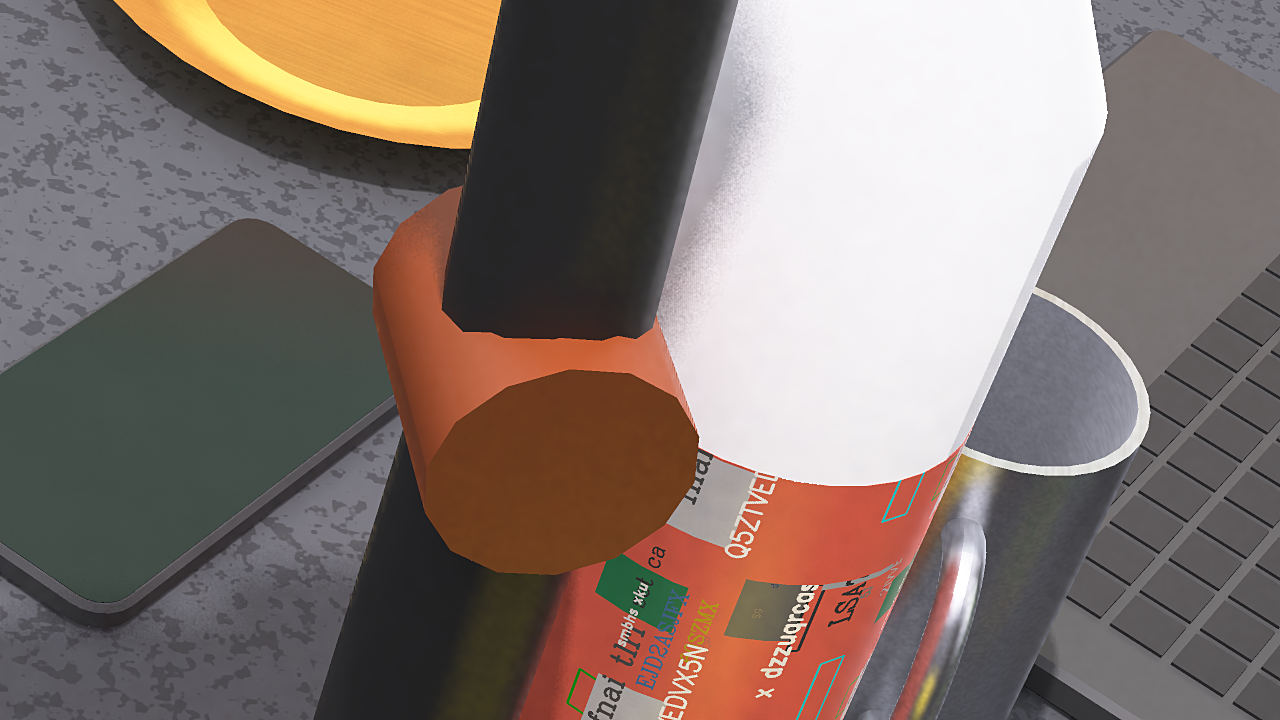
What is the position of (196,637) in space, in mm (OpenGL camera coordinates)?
(-107, -67, -834)

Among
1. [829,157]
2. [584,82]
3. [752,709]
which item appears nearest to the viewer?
[584,82]

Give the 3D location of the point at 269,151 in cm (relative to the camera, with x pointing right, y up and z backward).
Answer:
(-10.7, 6.0, -99.2)

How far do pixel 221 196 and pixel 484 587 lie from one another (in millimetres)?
334

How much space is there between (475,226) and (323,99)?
0.39m

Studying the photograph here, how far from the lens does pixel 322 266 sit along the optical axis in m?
0.94

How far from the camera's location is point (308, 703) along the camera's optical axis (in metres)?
0.83

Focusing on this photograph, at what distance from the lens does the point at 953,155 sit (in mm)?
646

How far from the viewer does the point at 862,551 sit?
0.71m

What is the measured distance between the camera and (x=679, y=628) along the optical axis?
2.359ft

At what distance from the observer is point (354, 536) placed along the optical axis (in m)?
0.88

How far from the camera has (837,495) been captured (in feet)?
2.29

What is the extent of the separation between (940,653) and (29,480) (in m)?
0.23

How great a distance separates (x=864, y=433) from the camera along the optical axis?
68.7 cm

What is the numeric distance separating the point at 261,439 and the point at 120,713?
10.1cm

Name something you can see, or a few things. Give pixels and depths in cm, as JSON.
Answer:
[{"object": "phone", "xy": [181, 418], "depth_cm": 88.0}]

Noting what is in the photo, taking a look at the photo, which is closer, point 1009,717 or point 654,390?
point 654,390

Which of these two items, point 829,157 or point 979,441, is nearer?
point 829,157
